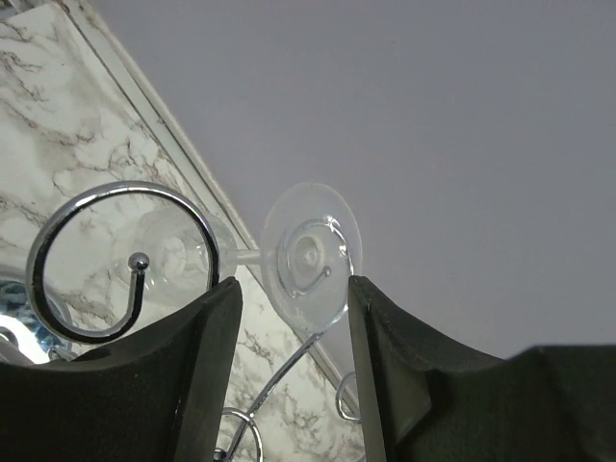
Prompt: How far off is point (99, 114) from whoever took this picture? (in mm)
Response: 422 millimetres

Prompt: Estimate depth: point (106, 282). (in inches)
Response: 16.9 inches

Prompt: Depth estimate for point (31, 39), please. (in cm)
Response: 36.9 centimetres

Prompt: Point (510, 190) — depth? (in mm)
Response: 364 millimetres

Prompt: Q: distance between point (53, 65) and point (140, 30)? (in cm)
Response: 10.2 centimetres

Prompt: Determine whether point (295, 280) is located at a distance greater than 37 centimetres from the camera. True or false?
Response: false

